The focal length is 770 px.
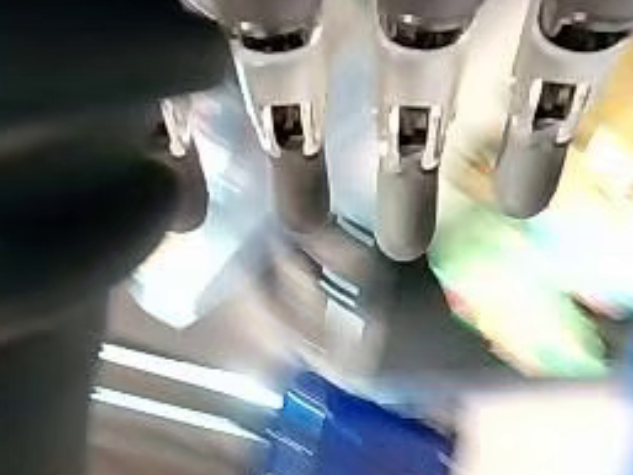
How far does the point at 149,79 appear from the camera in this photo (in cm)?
6.1

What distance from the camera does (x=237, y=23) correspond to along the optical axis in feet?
0.426

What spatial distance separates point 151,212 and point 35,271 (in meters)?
0.012

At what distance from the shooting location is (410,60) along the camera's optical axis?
14.8 centimetres

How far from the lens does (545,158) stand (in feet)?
0.557

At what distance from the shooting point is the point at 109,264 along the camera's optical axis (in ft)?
0.214

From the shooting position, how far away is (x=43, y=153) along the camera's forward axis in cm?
5.8

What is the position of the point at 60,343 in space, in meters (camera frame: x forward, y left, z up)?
(0.067, 0.023, -0.009)

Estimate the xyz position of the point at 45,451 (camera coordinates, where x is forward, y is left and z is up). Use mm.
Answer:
(72, 26, -20)

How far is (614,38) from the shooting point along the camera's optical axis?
0.415 ft

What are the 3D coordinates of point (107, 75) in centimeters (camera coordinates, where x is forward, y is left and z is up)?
(5.8, 1.5, 1.1)

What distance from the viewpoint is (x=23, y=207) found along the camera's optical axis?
0.059 meters

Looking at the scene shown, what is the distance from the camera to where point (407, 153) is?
0.175 meters
